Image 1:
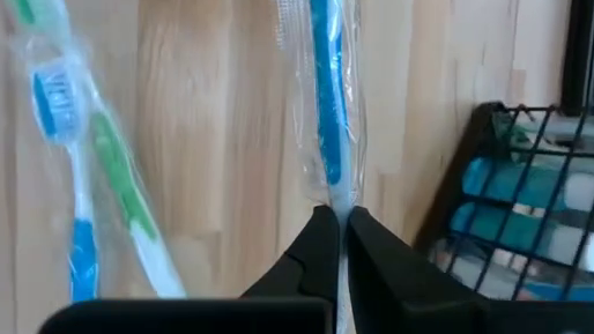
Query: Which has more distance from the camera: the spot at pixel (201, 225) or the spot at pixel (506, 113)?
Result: spot at pixel (506, 113)
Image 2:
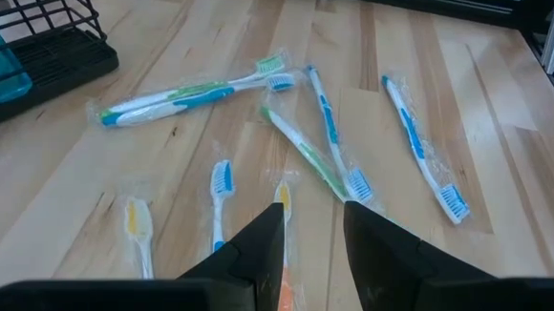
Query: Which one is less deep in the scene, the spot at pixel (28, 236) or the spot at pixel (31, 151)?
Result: spot at pixel (28, 236)
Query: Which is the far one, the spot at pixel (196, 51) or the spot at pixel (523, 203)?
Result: spot at pixel (196, 51)
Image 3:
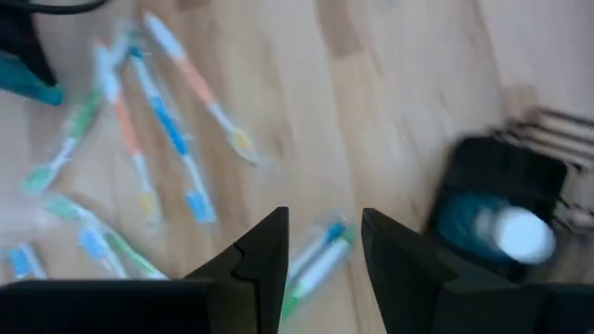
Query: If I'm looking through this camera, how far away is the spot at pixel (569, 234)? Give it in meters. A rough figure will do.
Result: 0.21
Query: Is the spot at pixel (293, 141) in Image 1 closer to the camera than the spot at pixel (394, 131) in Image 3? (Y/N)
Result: Y
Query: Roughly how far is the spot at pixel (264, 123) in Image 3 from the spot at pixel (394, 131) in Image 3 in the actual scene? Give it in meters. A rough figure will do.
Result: 0.11
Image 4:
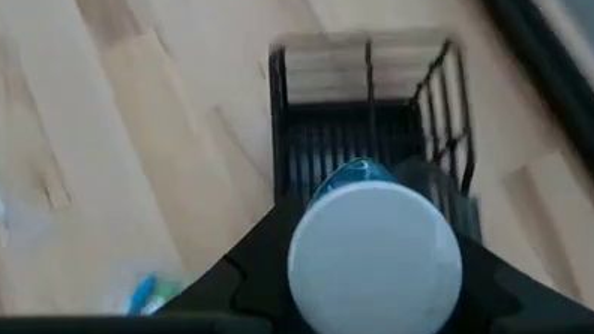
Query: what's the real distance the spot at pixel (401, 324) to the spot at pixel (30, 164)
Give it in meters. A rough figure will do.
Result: 0.27
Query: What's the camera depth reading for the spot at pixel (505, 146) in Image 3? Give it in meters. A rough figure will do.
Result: 0.22
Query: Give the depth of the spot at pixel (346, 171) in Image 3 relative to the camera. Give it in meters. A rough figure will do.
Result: 0.25
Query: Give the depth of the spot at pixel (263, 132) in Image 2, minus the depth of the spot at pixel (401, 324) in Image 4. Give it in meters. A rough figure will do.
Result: 0.22
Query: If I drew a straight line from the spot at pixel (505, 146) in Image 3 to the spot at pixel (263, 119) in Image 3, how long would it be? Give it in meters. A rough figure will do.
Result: 0.19
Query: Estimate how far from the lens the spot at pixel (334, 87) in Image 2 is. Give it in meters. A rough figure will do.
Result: 0.34
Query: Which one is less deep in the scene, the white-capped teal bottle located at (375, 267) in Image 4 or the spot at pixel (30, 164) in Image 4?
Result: white-capped teal bottle located at (375, 267) in Image 4
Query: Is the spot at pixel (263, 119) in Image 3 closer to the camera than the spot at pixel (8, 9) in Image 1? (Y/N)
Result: N
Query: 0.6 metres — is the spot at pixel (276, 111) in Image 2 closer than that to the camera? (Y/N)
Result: Y
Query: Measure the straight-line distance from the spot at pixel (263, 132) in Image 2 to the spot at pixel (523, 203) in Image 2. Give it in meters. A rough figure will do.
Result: 0.24
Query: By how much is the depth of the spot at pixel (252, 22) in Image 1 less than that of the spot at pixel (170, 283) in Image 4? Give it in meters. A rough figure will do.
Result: 0.07
